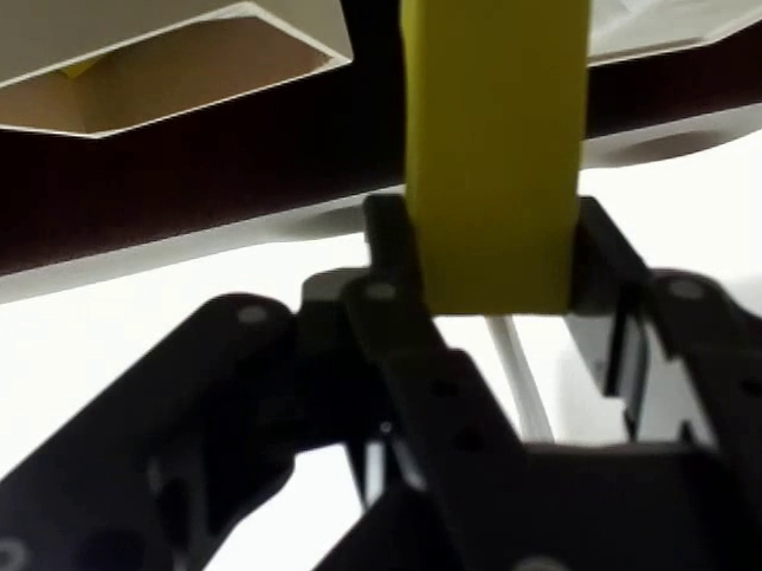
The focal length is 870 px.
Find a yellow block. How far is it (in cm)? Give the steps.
Position in the image: (497, 142)
Opposite edges: (405, 146), (583, 146)
Size in the image = 583 - 405 = 178 px
Actual size ≈ 3.0 cm
Distance = focal length × actual size / size in the image = 870 × 3.0 / 178 = 14.7 cm
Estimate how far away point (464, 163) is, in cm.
14.9
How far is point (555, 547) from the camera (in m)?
0.072
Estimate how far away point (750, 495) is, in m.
0.078
